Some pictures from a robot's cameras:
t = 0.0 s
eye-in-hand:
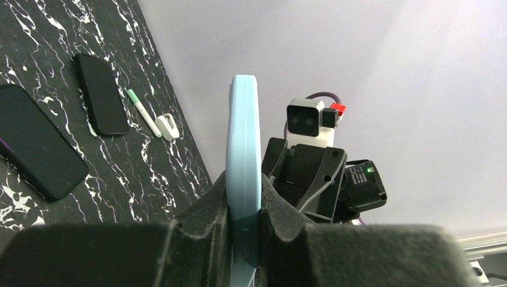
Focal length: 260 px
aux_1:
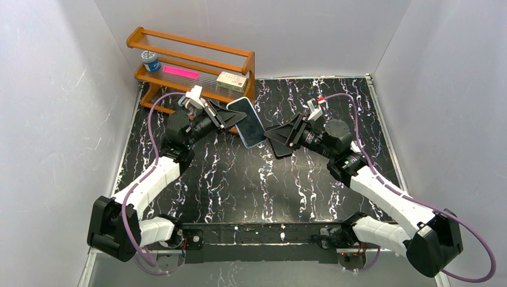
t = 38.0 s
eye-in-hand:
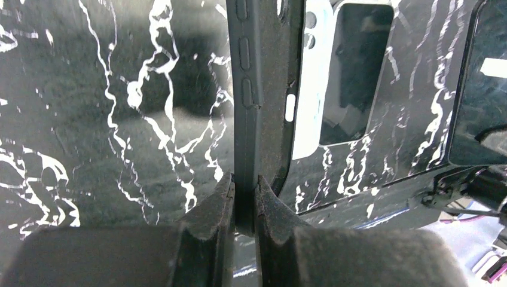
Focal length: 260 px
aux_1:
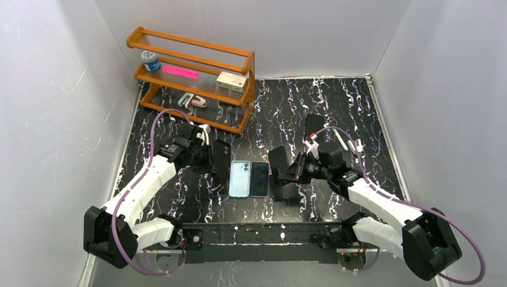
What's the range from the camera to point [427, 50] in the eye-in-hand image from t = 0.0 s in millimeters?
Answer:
Measured from the camera, point [427, 50] in the eye-in-hand image from t = 0.0 s is 631 millimeters away.
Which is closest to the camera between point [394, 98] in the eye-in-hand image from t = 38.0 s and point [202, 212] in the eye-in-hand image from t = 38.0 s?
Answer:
In the comparison between point [394, 98] in the eye-in-hand image from t = 38.0 s and point [202, 212] in the eye-in-hand image from t = 38.0 s, the closer to the camera is point [202, 212] in the eye-in-hand image from t = 38.0 s.
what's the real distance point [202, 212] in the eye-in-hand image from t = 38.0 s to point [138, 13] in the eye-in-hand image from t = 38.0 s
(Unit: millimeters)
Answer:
The 3D distance between point [202, 212] in the eye-in-hand image from t = 38.0 s and point [138, 13] in the eye-in-hand image from t = 38.0 s comes to 165 millimeters.
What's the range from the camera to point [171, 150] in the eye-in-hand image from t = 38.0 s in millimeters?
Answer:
In camera coordinates, point [171, 150] in the eye-in-hand image from t = 38.0 s has a depth of 237 millimeters.
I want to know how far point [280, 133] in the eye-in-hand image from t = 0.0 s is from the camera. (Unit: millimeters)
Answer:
The distance between the lens and point [280, 133] in the eye-in-hand image from t = 0.0 s is 765 millimeters.
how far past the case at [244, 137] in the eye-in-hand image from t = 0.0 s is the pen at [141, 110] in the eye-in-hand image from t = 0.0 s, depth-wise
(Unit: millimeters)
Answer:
The distance from the camera to the pen at [141, 110] in the eye-in-hand image from t = 0.0 s minus the distance to the case at [244, 137] in the eye-in-hand image from t = 0.0 s comes out to 464 millimeters.
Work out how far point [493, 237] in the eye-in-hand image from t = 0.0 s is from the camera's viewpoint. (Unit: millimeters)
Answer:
Point [493, 237] in the eye-in-hand image from t = 0.0 s appears at a camera distance of 716 millimeters.
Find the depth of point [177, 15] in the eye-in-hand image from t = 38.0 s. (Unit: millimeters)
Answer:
The camera is separated from point [177, 15] in the eye-in-hand image from t = 38.0 s by 193 millimeters.
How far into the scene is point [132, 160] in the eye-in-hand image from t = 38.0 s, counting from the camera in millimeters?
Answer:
The camera's distance to point [132, 160] in the eye-in-hand image from t = 38.0 s comes out to 228 millimeters.
